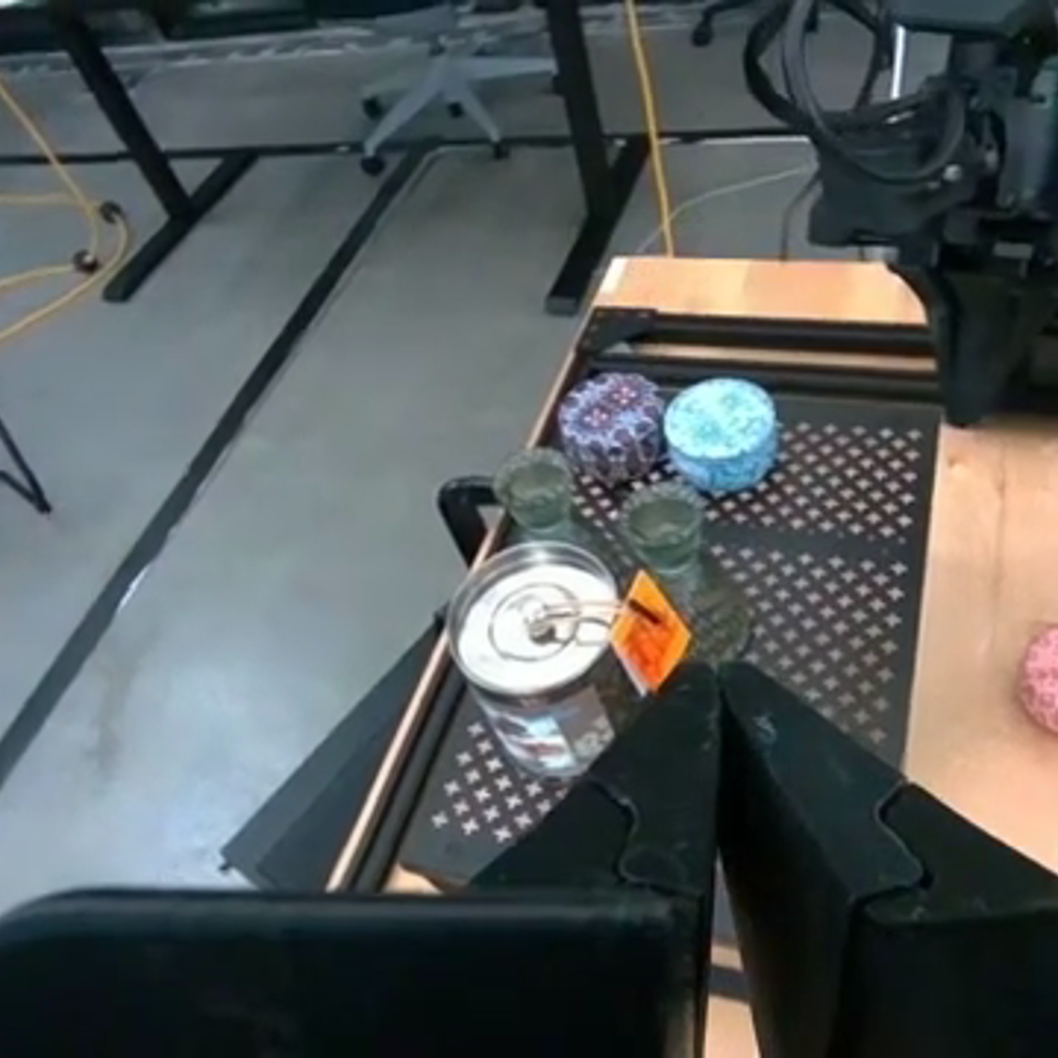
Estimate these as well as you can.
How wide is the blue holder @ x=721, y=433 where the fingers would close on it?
approximately 2.4in
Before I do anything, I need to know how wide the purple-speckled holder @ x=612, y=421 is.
approximately 2.3in
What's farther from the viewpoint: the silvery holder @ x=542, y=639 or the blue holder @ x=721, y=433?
the blue holder
